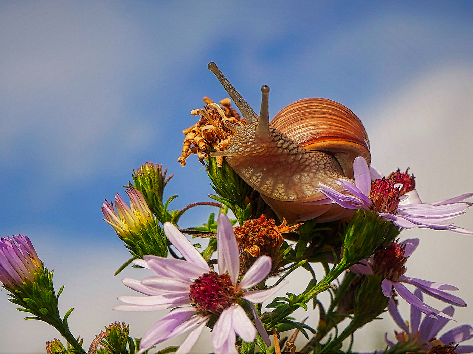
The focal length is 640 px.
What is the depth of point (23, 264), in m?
0.15
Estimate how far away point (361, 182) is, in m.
0.14
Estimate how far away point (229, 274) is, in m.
0.13
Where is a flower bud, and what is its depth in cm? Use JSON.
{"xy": [135, 225], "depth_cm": 15.0}
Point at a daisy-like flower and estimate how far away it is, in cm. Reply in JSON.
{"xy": [397, 200], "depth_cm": 14.4}
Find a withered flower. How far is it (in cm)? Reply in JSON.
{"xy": [210, 130], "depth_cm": 16.2}
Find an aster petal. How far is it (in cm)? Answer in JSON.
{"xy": [227, 249], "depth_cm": 12.4}
